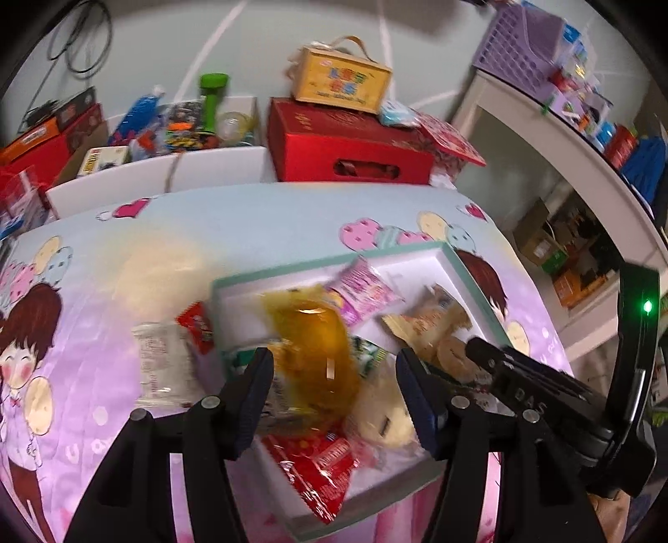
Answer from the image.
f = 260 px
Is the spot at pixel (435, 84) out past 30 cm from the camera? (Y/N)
Y
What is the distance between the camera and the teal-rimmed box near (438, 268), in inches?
I'd estimate 13.1 in.
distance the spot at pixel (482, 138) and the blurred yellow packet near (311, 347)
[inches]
41.7 in or so.
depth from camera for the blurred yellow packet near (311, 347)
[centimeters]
Maybe 17.0 cm.
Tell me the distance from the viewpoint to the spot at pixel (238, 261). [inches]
Its depth is about 10.4 in.
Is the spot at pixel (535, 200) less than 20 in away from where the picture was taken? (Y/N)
N
